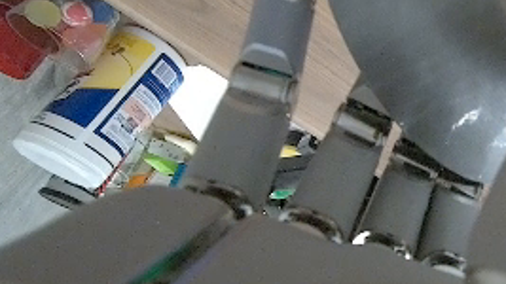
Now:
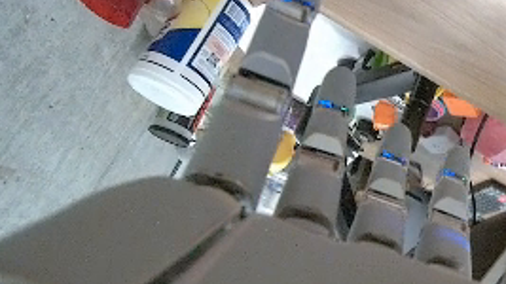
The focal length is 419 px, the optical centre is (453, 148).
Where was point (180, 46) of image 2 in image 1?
[89, 109]
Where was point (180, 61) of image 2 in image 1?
[86, 127]
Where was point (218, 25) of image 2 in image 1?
[142, 86]
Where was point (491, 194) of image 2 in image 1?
hidden
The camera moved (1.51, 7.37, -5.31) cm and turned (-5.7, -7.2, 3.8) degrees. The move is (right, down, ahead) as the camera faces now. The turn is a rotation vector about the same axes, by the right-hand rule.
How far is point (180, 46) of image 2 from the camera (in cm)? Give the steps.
Match in image 1: (89, 109)
Lens distortion: small, but non-square pixels can throw off triangulation
Depth: about 67.0 cm
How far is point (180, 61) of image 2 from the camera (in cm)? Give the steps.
Match in image 1: (86, 127)
Lens distortion: small, but non-square pixels can throw off triangulation
Depth: about 66.6 cm
